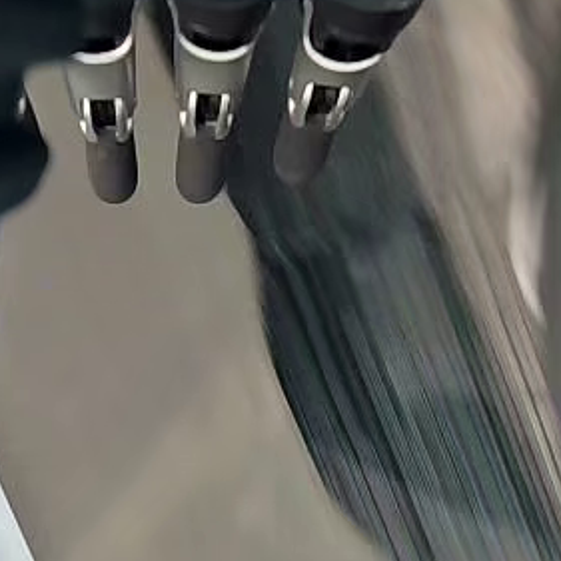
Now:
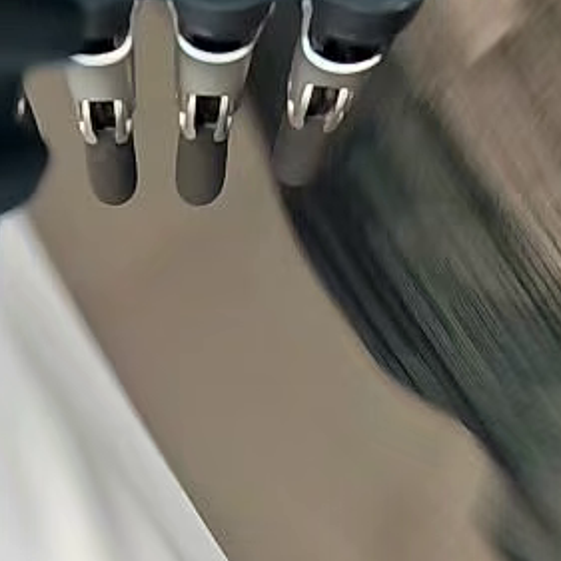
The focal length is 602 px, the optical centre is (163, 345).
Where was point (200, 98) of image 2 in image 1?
on the gripper
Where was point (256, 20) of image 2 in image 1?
on the gripper
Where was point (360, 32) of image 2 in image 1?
on the gripper
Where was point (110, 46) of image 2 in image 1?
on the gripper
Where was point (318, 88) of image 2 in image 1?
on the gripper
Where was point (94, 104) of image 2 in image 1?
on the gripper
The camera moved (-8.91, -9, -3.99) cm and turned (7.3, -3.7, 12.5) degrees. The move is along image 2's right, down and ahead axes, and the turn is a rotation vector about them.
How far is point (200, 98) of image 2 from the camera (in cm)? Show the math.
In image 1: it moves with the camera, so can't triangulate
Depth by eye: about 14.2 cm
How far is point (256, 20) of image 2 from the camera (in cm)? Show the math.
In image 1: it moves with the camera, so can't triangulate
Depth by eye: about 11.9 cm
